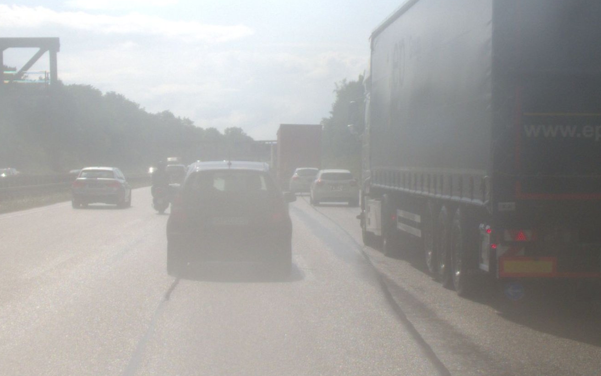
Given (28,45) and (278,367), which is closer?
(278,367)

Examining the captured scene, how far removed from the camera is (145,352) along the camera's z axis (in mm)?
12723

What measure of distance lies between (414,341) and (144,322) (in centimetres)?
298

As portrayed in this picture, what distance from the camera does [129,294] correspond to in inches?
713

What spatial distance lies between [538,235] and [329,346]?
3.07 meters

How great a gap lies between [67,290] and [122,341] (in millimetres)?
5560

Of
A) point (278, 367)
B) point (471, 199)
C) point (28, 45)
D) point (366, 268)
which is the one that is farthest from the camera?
point (28, 45)

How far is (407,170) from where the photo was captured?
2485 cm

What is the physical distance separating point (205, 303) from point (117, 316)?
5.01 ft

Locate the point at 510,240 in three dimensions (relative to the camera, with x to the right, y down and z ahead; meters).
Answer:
(2.05, 0.51, 15.39)

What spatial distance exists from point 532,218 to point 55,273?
8.13 metres

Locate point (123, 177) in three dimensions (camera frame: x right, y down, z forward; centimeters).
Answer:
(-617, -37, 5458)

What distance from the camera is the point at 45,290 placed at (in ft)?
61.4

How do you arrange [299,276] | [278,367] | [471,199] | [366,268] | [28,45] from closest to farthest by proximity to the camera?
[278,367]
[471,199]
[299,276]
[366,268]
[28,45]

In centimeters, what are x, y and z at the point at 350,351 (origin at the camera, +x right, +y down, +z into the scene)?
(40, 130, 1268)

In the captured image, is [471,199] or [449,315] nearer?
[449,315]

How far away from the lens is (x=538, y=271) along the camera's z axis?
597 inches

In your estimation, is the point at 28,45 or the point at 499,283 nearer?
the point at 499,283

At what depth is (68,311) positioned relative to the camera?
16.1 metres

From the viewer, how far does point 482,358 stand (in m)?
12.6

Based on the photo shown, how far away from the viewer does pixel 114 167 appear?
54995 millimetres

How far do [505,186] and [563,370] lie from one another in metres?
3.81

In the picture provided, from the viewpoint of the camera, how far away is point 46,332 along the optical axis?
45.9ft
